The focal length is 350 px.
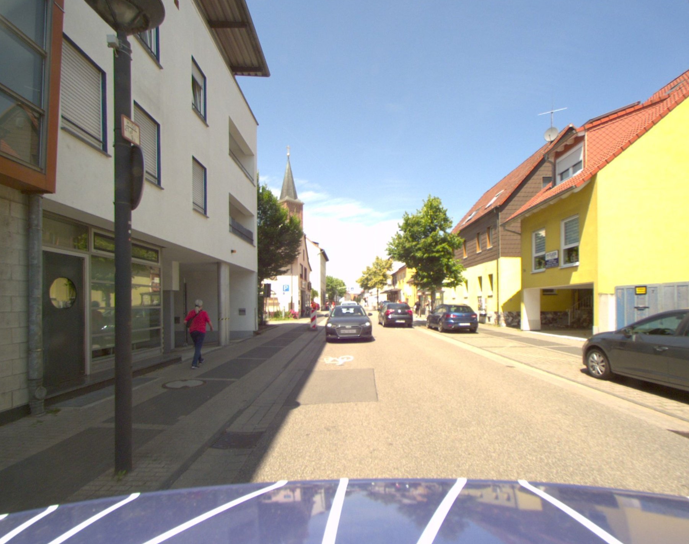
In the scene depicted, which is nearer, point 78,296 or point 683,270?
point 78,296

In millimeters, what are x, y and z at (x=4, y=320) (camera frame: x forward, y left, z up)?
(4319, 4245, -622)

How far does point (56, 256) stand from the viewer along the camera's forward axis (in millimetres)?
5909

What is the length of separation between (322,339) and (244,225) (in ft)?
20.5

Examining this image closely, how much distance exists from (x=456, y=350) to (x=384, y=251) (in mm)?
11405

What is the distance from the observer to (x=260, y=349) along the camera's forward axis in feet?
40.1

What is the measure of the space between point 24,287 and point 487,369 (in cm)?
867

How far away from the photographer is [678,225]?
12.3 meters

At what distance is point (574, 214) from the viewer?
13.8m

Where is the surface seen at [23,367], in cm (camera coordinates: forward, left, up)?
(440, 413, -124)

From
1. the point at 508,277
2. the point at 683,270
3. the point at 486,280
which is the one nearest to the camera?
the point at 683,270

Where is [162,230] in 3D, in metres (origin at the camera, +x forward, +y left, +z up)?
(8.12, 4.18, 0.91)

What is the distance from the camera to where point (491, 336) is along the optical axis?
50.8ft

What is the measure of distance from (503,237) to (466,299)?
703cm

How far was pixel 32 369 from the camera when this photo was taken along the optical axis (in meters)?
4.43

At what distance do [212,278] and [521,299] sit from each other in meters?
16.9

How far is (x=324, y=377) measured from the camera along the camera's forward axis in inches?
307

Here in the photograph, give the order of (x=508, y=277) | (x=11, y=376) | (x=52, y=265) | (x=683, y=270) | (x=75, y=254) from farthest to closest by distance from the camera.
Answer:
(x=508, y=277) > (x=683, y=270) > (x=75, y=254) > (x=52, y=265) > (x=11, y=376)

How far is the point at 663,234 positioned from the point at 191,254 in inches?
609

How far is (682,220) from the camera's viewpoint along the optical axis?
1227 cm

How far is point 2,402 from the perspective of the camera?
13.7 feet
